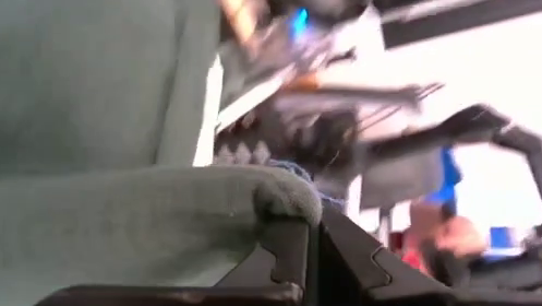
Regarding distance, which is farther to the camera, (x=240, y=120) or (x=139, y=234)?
(x=240, y=120)

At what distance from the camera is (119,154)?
248mm

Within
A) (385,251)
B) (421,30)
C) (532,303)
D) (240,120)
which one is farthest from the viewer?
(240,120)

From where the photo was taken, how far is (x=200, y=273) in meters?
0.11

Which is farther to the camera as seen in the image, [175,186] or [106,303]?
[175,186]

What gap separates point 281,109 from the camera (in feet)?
2.44

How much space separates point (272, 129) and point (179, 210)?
1.955ft

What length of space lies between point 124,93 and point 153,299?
9.84 inches

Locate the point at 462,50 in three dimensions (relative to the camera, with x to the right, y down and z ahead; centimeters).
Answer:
(142.1, -75.6, 262.5)

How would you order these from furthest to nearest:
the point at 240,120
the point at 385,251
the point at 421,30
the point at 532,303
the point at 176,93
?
the point at 240,120 → the point at 421,30 → the point at 176,93 → the point at 385,251 → the point at 532,303

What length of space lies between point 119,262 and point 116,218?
0.052 feet

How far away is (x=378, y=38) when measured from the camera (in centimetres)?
48.2

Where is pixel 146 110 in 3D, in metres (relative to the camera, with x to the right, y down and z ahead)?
(-0.095, -0.032, 0.269)

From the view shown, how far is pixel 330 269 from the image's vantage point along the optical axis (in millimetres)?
75

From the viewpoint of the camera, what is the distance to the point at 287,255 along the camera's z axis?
0.07m

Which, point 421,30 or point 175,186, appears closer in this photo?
point 175,186

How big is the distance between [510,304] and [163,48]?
0.30 meters

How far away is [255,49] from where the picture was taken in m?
0.54

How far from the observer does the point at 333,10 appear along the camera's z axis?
0.50m

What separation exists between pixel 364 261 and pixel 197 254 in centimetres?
5.8

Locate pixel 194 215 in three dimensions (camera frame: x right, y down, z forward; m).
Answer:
(-0.022, 0.018, 0.101)

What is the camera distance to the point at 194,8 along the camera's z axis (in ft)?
1.06

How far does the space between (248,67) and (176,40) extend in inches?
10.14
